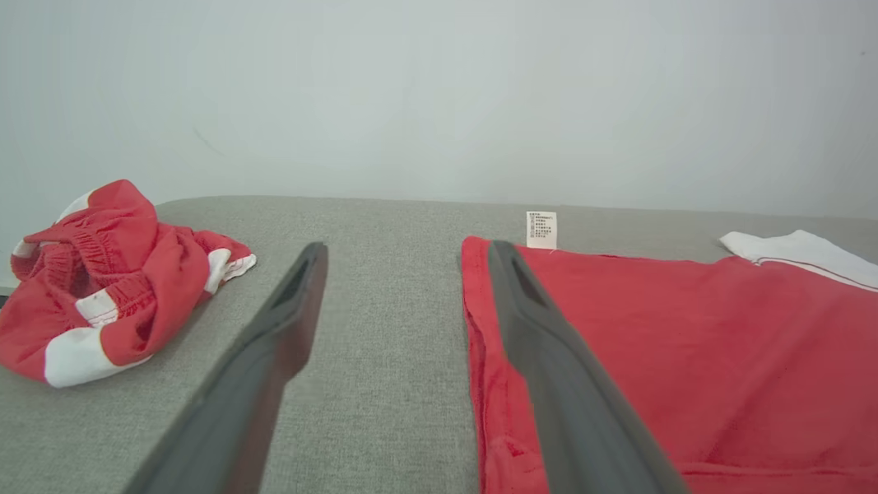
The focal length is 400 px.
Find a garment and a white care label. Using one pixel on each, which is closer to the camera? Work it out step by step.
Garment: pixel (108, 329), depth ≈ 22.0 cm
White care label: pixel (536, 243), depth ≈ 34.7 cm
Depths: 22.0 < 34.7
Closer: garment
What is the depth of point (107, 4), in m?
0.535
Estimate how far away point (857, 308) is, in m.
0.279
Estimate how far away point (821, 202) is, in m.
0.632
